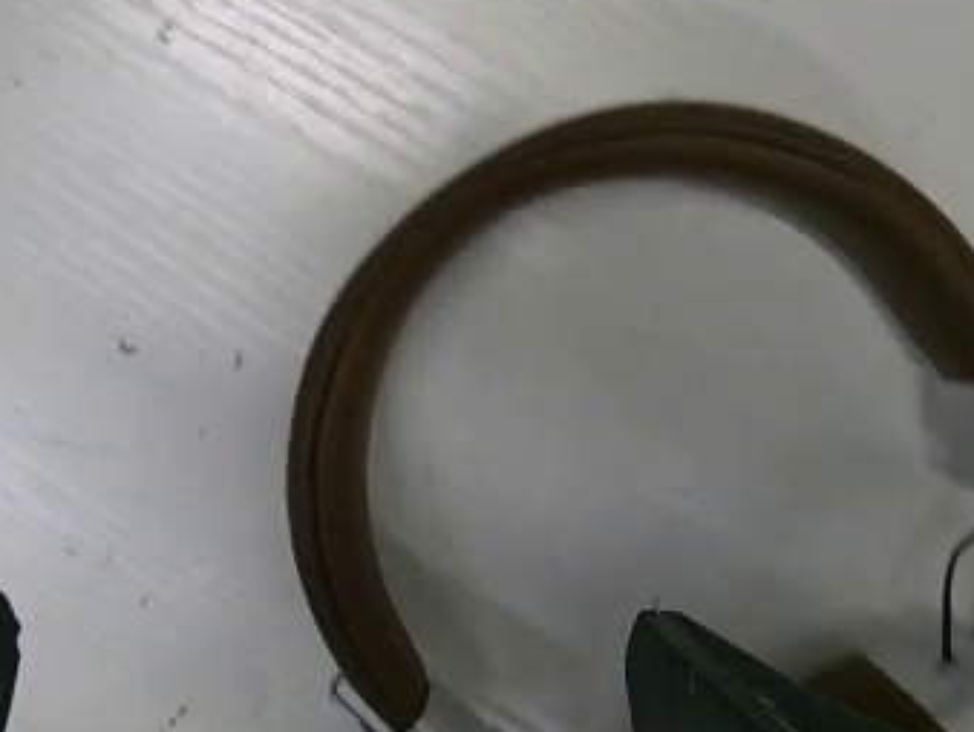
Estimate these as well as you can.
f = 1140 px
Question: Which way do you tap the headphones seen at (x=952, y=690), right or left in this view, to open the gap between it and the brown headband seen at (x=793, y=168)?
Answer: right

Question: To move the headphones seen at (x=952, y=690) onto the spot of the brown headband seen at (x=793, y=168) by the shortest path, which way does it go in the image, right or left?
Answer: left

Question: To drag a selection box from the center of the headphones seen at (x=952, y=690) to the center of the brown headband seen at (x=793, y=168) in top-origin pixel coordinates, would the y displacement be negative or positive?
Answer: negative

